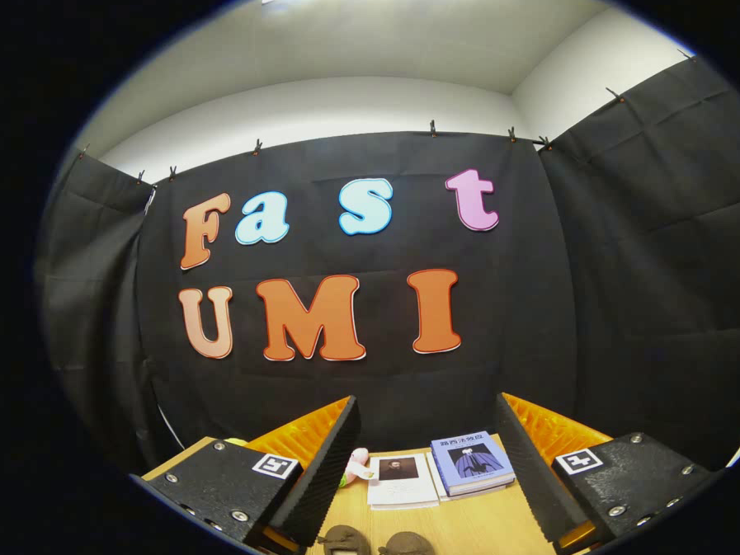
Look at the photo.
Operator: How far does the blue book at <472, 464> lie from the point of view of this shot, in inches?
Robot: about 17.1 in
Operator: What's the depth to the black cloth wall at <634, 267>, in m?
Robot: about 0.557 m
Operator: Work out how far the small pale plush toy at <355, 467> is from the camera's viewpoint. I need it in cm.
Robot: about 50.4 cm
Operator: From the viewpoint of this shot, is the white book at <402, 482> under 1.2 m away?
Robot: yes
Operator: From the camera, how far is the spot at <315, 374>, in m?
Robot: about 0.837 m
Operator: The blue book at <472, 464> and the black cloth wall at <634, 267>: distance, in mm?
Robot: about 839 mm
